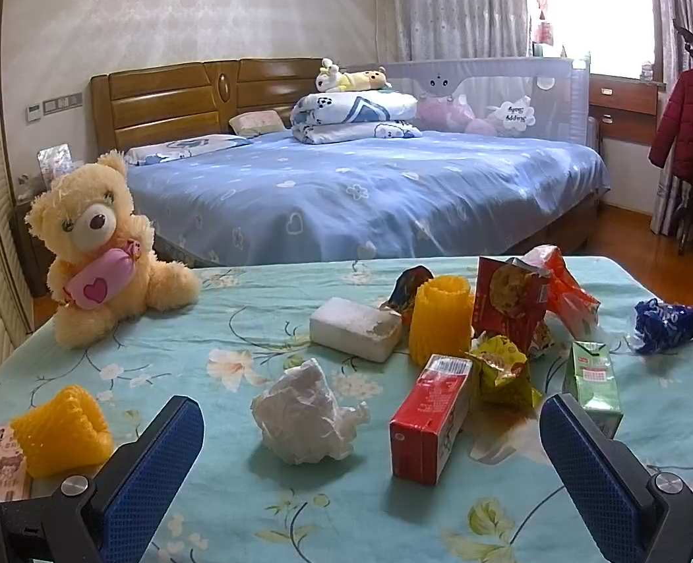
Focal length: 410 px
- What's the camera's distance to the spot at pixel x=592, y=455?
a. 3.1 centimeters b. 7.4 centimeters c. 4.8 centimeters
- b
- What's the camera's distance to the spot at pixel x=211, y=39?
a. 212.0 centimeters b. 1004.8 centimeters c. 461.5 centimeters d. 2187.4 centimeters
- a
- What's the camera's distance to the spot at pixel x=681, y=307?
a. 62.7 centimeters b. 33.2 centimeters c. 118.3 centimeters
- b
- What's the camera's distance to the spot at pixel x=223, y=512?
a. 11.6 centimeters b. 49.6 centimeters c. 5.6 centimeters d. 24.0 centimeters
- d
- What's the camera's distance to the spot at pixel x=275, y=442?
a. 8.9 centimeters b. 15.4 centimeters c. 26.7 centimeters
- c
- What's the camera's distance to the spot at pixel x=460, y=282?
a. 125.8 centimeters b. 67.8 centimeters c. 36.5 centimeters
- c
